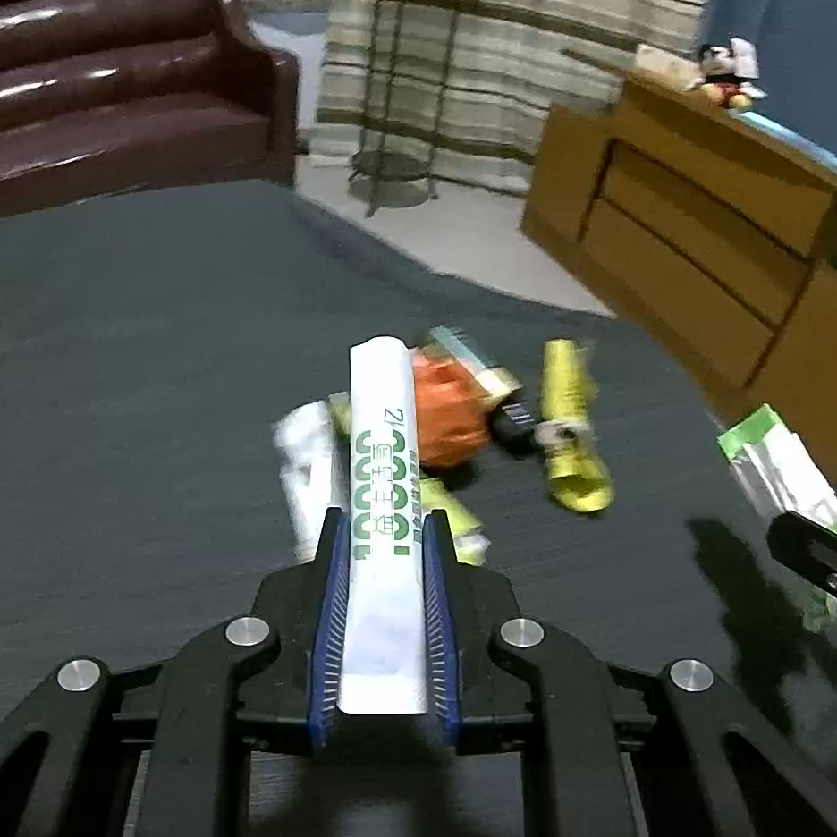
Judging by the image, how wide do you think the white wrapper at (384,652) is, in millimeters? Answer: 16
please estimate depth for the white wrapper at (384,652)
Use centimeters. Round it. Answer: 11
